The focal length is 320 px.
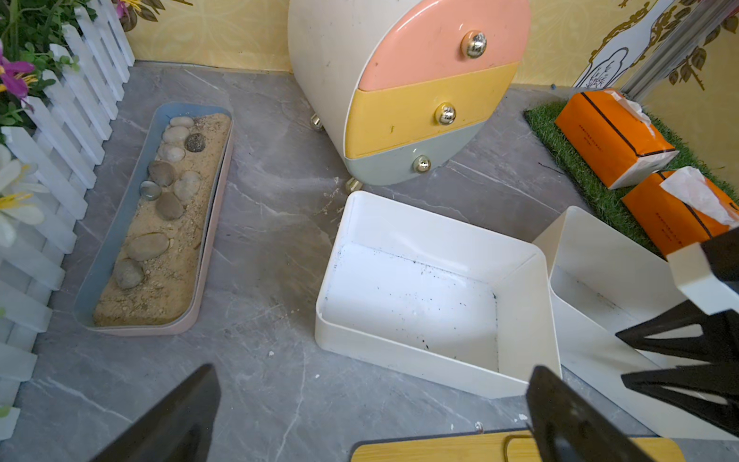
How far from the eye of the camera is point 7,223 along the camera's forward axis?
140 millimetres

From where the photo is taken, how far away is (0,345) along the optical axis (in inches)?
9.58

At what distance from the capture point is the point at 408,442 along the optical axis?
30.8cm

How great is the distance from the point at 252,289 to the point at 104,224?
0.583 feet

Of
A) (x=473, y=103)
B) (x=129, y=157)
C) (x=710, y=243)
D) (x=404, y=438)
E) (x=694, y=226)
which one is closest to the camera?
(x=710, y=243)

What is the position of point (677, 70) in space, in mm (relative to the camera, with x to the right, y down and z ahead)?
(713, -350, 704)

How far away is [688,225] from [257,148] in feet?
1.998

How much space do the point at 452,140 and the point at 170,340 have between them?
375 millimetres

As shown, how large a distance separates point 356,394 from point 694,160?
0.787 m

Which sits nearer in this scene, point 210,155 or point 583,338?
point 583,338

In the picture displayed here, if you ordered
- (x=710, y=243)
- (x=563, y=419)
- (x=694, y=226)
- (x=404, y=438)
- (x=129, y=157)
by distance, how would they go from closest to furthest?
(x=563, y=419) → (x=710, y=243) → (x=404, y=438) → (x=129, y=157) → (x=694, y=226)

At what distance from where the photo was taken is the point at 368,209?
33.8 centimetres

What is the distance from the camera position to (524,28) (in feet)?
1.020

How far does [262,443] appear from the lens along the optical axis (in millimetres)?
288

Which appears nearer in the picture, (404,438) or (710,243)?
(710,243)

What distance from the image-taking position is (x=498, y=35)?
296 millimetres

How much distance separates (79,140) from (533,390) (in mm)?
463

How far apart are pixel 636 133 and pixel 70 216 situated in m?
0.756

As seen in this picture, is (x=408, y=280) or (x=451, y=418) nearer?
(x=451, y=418)

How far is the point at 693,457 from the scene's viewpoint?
1.167 ft

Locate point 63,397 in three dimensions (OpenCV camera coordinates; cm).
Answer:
(-25.4, 12.8, 27.4)

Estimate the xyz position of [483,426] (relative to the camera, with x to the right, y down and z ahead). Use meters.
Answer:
(0.113, 0.179, 0.329)

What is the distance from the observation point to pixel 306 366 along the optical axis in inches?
12.67
